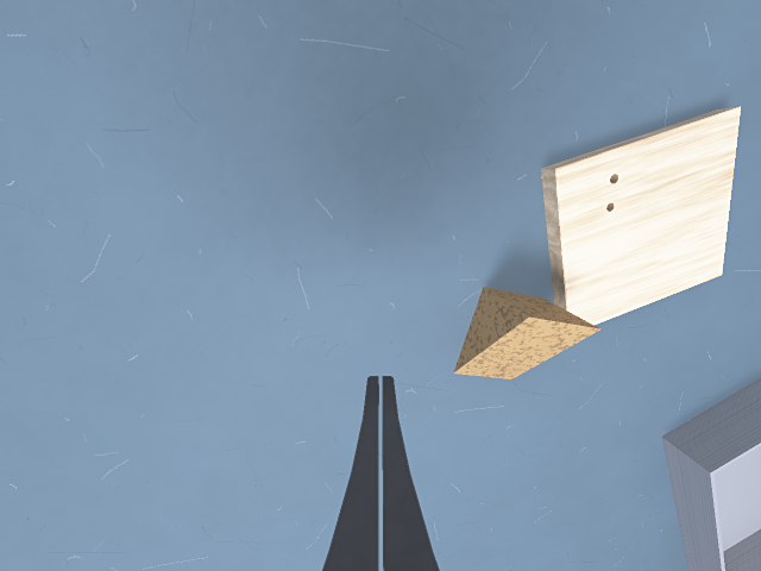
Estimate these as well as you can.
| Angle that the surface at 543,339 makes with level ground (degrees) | 36 |
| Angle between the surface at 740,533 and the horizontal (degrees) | 1 |
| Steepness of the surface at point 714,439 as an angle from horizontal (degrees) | 90 |
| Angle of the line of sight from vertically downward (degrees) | 23 |
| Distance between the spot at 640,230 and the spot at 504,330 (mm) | 97 |
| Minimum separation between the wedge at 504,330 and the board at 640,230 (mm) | 6 |
